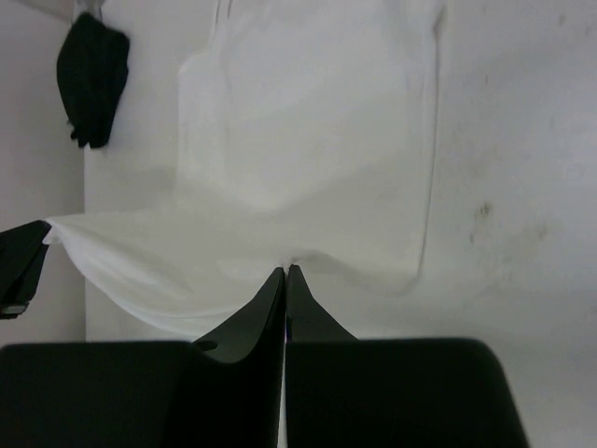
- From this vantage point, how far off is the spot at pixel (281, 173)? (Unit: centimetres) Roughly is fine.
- 34 centimetres
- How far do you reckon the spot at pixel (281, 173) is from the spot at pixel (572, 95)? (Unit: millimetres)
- 219 millimetres
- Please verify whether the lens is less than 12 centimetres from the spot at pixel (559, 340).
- Nope
